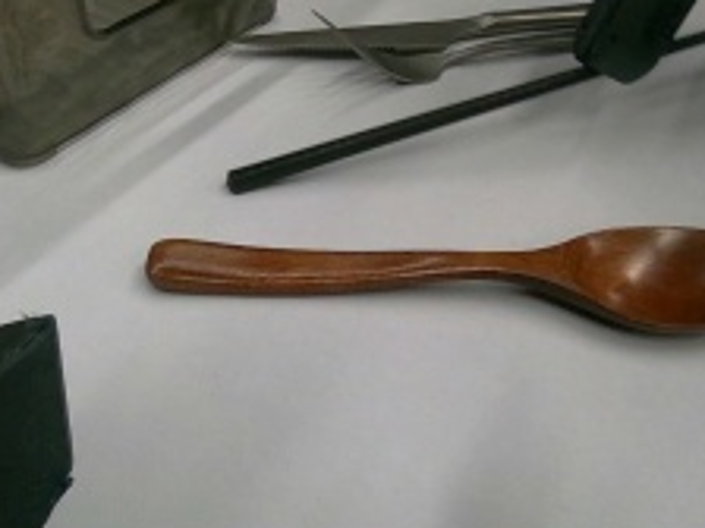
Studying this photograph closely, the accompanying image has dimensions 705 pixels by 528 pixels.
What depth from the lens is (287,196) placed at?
228mm

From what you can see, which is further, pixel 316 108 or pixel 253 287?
pixel 316 108

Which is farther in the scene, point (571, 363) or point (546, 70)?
point (546, 70)

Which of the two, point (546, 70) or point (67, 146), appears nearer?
point (67, 146)

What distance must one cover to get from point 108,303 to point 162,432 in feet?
0.147

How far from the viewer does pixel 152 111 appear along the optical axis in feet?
0.832

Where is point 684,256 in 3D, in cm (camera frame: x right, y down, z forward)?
(10.0, -0.2, 20.9)

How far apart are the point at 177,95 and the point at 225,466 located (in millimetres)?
158

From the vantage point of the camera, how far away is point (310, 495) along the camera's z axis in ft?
0.506

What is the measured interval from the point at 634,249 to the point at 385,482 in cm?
10.8

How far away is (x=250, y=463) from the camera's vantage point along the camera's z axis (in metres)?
0.158

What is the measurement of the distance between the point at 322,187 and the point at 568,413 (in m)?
0.108

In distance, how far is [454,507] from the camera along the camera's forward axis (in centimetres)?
15.7

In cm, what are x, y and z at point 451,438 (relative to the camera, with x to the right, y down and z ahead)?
(2.5, 4.4, 17.0)

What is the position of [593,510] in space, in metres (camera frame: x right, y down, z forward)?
(0.057, 0.059, 0.160)

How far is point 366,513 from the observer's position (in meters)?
0.153

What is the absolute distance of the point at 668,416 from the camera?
0.599ft

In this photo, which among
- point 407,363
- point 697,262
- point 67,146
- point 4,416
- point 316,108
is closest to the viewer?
point 4,416

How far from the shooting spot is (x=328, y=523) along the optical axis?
0.150 meters

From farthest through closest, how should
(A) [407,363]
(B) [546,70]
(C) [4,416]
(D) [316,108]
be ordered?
(B) [546,70], (D) [316,108], (A) [407,363], (C) [4,416]

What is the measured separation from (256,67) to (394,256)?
0.403 ft

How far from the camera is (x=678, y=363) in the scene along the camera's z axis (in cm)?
19.6

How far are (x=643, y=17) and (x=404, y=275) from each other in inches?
4.91
